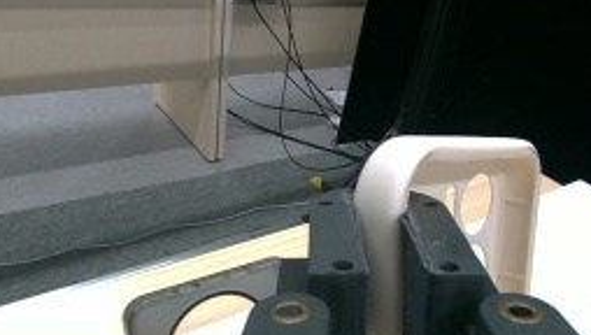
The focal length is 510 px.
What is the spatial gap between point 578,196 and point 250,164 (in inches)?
54.13

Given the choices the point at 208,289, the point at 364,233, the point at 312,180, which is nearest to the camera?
the point at 364,233

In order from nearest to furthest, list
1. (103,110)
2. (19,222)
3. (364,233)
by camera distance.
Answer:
(364,233) → (19,222) → (103,110)

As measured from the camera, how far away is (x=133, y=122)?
6.763 ft

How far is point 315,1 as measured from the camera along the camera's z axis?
1.73m

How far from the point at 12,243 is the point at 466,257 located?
154.5 cm

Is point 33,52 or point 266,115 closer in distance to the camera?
point 33,52

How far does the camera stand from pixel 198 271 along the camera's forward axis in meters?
0.46

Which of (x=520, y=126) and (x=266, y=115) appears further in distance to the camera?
(x=266, y=115)

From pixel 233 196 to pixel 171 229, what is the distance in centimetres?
25.8

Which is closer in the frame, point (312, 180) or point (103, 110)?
point (312, 180)

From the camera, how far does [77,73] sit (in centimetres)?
149.2

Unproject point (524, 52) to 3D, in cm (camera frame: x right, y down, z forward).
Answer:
(58.7, -29.4, 126.7)

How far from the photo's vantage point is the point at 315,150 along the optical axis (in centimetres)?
202.5

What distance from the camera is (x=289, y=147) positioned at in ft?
6.67

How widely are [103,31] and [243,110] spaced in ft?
2.81

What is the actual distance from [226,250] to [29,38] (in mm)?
1161

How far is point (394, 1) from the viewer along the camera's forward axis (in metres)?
1.45

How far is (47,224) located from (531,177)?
1.55 metres

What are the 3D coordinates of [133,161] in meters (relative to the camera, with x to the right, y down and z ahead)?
(-0.561, -0.017, 1.814)

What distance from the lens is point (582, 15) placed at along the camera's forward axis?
1129 mm

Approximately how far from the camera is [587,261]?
1.662 feet

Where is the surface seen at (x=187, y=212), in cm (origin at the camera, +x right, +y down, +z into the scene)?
(-33.4, 14.4, 159.7)
